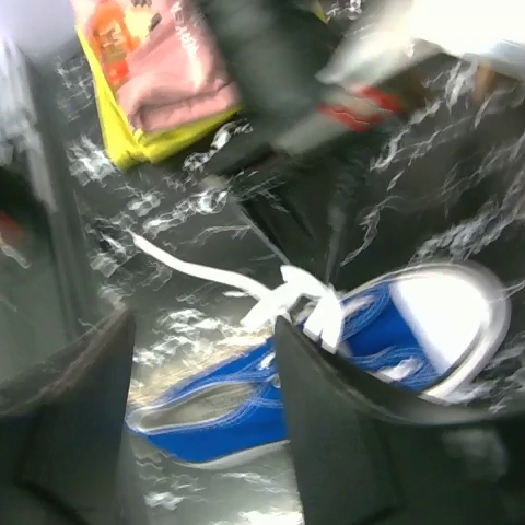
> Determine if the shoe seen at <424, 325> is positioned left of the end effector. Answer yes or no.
No.
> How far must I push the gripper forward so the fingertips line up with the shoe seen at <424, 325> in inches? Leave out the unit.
2.7
